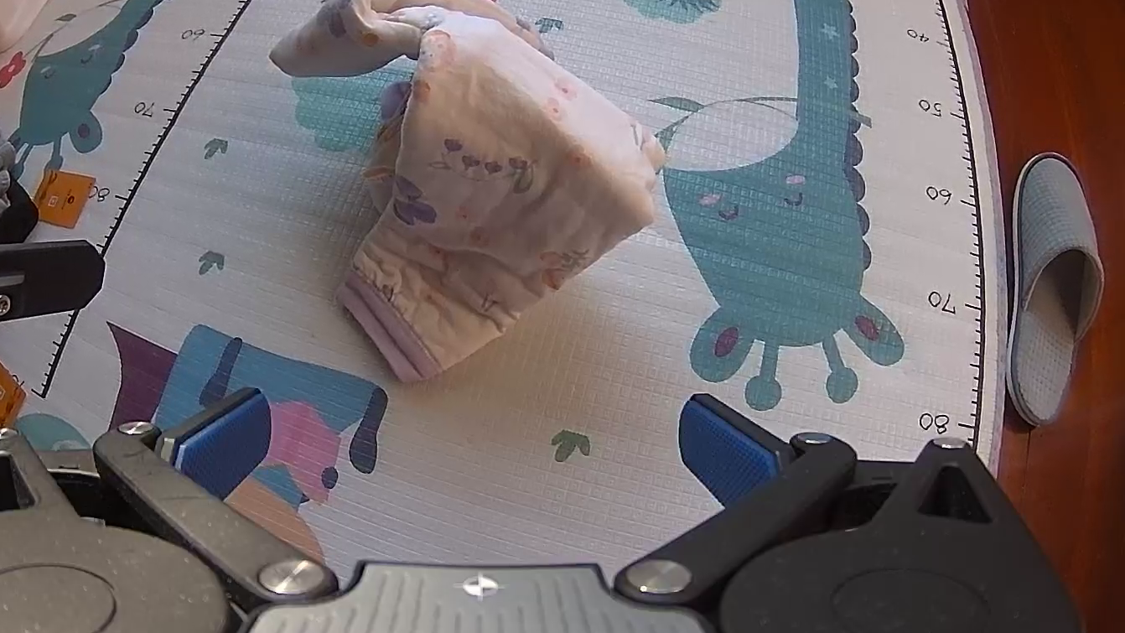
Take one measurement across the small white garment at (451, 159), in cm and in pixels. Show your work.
Real size ≈ 21.9 cm
Edge pixels: (336, 6), (551, 291)
Apparent size = √((551 - 336)² + (291 - 6)²) = 357 px
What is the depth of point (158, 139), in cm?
55.4
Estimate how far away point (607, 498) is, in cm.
38.5
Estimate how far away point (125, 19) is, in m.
0.645
